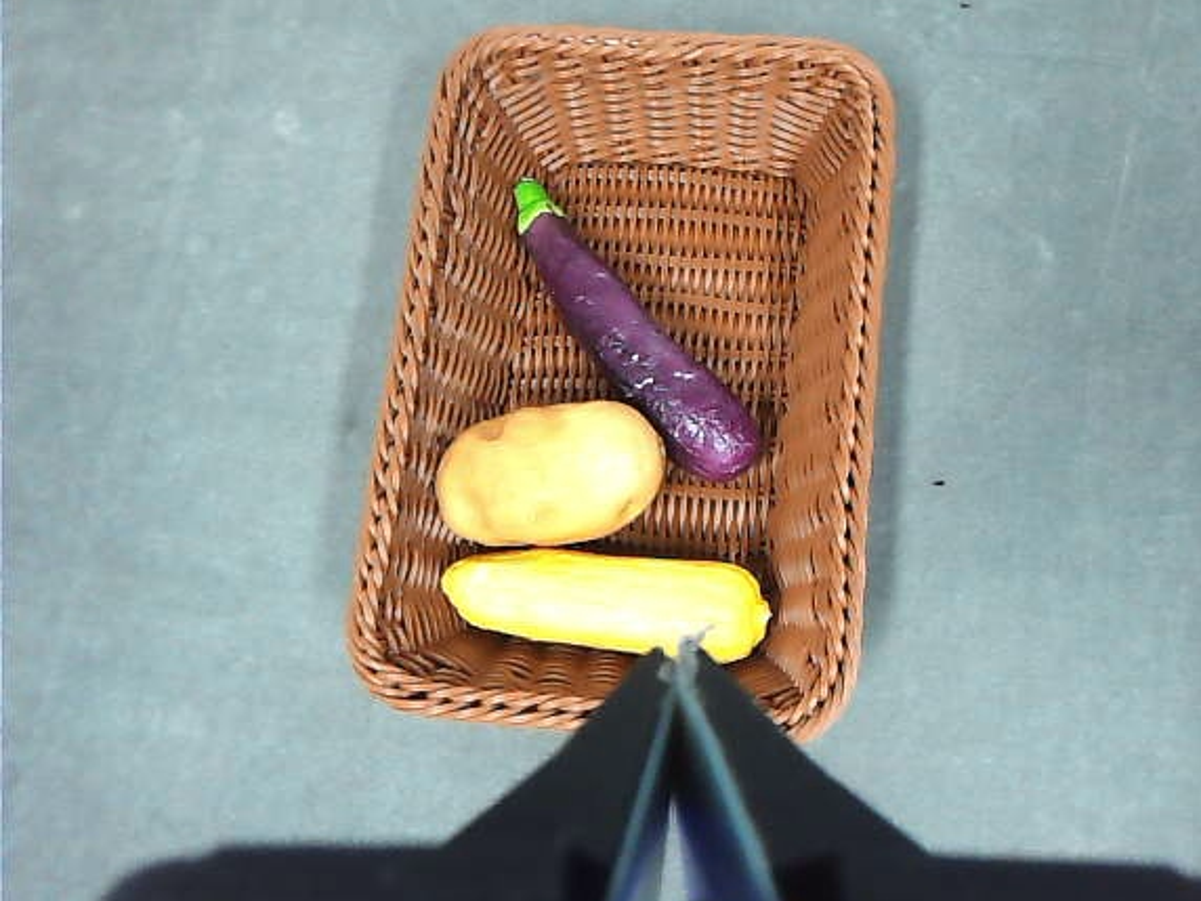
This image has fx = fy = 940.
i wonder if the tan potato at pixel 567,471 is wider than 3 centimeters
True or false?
true
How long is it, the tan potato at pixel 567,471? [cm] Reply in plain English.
The longest side of the tan potato at pixel 567,471 is approximately 9.1 centimeters.
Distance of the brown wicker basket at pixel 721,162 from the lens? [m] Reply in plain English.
The brown wicker basket at pixel 721,162 lies at roughly 0.454 meters from the camera.
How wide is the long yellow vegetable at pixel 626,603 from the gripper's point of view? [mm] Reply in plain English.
The estimated width of the long yellow vegetable at pixel 626,603 is 36 millimeters.
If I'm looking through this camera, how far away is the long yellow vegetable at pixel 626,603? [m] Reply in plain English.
The distance between the lens and the long yellow vegetable at pixel 626,603 is 0.372 meters.
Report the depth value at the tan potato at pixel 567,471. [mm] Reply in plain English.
From the lens, the tan potato at pixel 567,471 is about 363 millimeters away.
